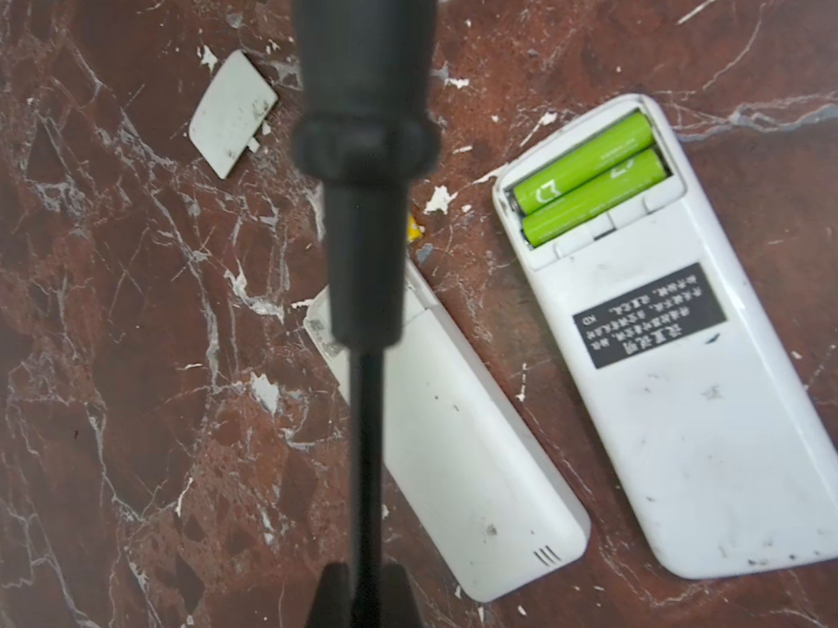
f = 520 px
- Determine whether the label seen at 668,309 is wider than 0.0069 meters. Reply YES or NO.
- YES
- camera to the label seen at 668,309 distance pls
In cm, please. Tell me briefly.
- Measured from the camera, the label seen at 668,309 is 14.9 centimeters away.
